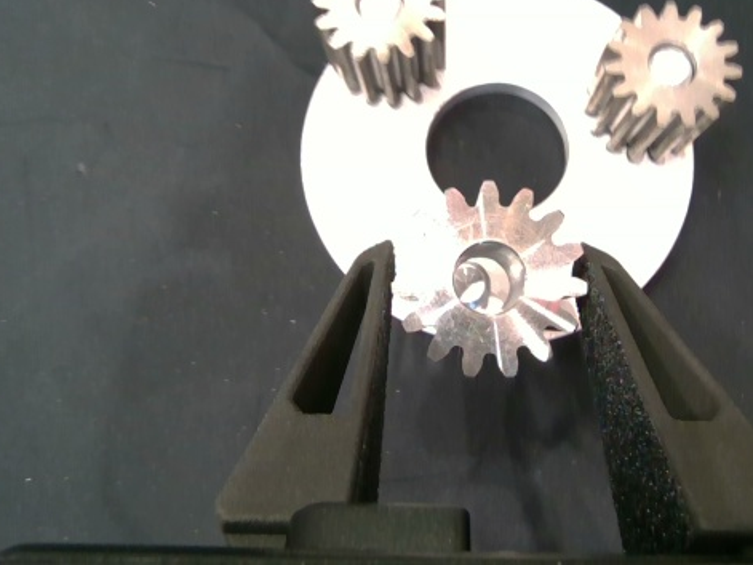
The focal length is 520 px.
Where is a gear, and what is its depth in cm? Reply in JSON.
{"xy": [661, 92], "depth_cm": 16.4}
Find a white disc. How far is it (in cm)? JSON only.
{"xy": [526, 36], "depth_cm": 19.5}
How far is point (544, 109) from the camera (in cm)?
19.8
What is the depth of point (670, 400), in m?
0.088
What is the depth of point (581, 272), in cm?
11.6
